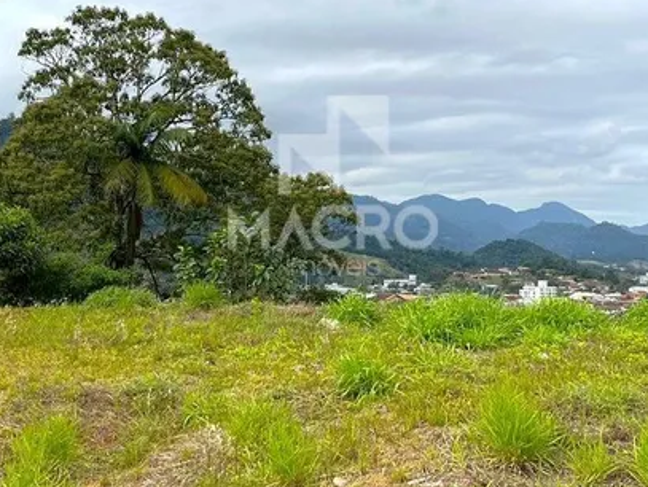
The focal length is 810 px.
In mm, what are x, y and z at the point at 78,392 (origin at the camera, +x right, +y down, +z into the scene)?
(-1589, 956, 5328)

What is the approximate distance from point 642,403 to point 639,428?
462 millimetres

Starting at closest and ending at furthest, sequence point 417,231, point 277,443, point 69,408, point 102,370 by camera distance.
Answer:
point 277,443, point 69,408, point 102,370, point 417,231

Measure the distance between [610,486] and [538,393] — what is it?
1.23m

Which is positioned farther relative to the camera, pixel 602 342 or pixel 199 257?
pixel 199 257

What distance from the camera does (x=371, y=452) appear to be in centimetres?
407

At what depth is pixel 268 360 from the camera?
252 inches

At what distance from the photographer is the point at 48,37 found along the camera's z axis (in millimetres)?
18473

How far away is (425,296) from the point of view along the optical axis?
344 inches

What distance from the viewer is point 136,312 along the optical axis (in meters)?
9.52

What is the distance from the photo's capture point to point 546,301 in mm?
7953

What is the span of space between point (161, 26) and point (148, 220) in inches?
179

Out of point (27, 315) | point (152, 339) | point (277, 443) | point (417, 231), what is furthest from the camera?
point (417, 231)

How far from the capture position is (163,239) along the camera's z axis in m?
18.6

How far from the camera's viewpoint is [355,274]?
722 inches

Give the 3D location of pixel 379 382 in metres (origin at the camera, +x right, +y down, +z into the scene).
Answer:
(0.35, 0.87, 5.15)

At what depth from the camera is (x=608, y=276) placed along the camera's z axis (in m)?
16.7

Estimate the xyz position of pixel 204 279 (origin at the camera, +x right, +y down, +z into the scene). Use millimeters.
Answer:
(-1810, 527, 12311)

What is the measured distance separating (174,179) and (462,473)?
1379 cm

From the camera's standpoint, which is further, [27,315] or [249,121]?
[249,121]

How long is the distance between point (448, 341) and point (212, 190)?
12056mm

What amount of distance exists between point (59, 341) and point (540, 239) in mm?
40566

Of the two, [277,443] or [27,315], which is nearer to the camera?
[277,443]
